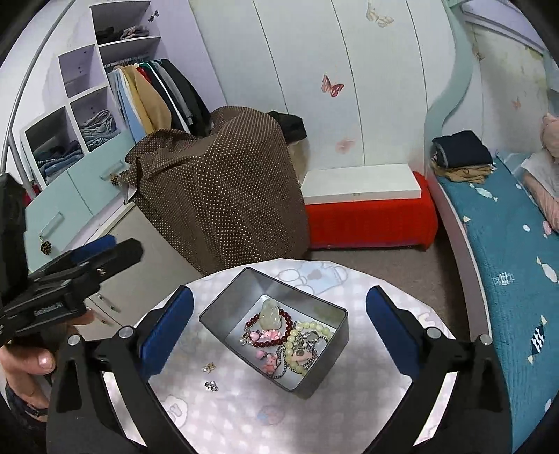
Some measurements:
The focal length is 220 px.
- Please tell me the depth of the pale jade-like carved pendant located at column 270, row 313 as seen from the camera.
- approximately 268 mm
- Please tell me the depth of the grey rectangular metal tin located at column 324, row 366 as seen from the camera.
- approximately 178 mm
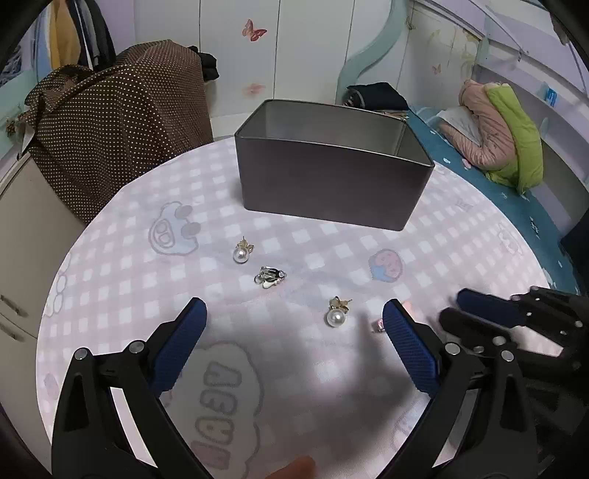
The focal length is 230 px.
- Please tell me the depth of the silver clip earring located at column 271, row 276 as seen from the camera.
- approximately 149 mm
- Please tell me the depth of the pearl earring located at column 240, row 253 as seen from the camera.
- approximately 159 mm
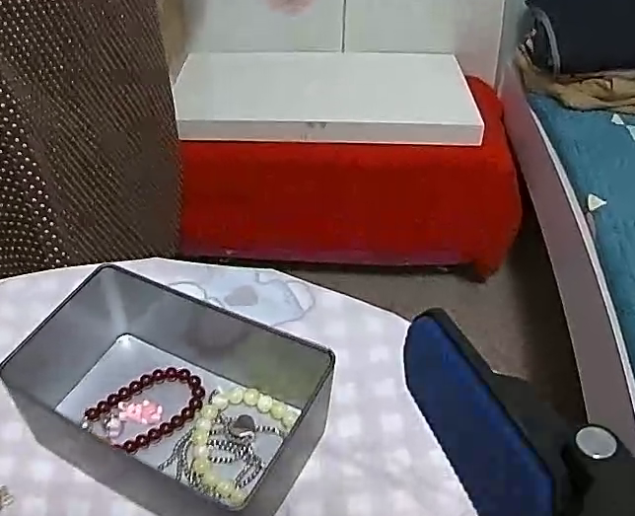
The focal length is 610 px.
- Please tell me the depth of pixel column 311, row 63 as seen from the camera.
- approximately 1308 mm
- Please tell me the depth of pixel column 625, row 103 as seen from the camera.
- approximately 1083 mm
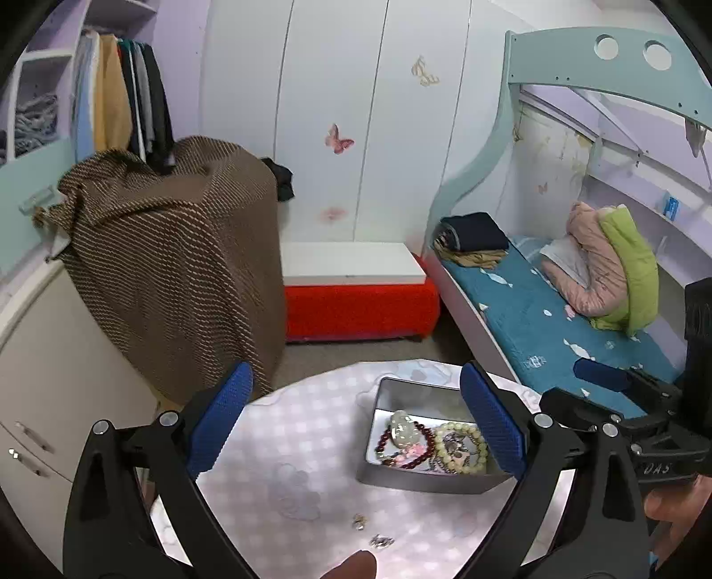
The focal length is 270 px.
- Please tell me the depth of the tin located at column 400, row 479 as seen from the camera.
- approximately 194 mm
- Please tell me the depth of pixel column 322, row 511 as seen from the camera.
- approximately 192 mm
